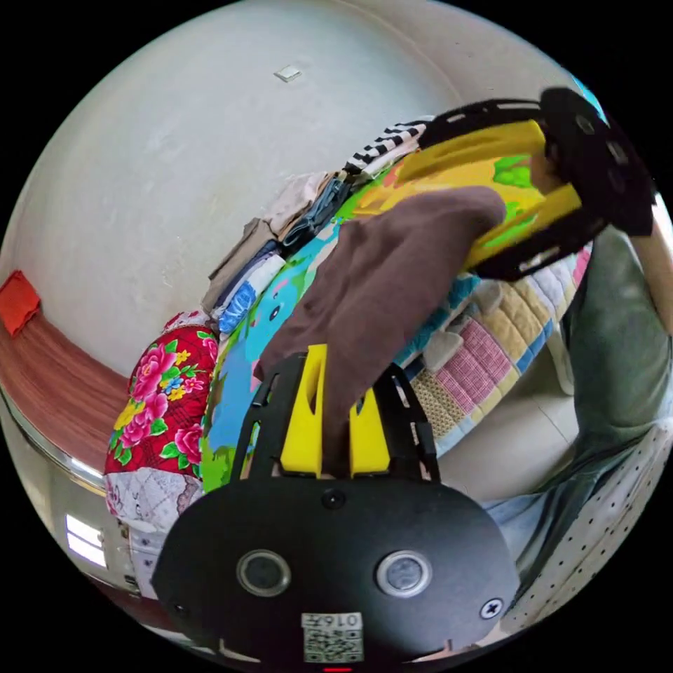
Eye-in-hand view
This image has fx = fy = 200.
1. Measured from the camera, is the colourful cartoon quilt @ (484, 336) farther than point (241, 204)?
No
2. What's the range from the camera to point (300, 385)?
Approximately 9.0 centimeters
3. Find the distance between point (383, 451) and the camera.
Approximately 6.4 centimeters
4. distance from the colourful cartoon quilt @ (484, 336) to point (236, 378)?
Approximately 65.5 centimeters
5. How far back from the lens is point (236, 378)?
Approximately 58.8 centimeters
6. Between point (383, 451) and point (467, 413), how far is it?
Approximately 21.7 centimeters
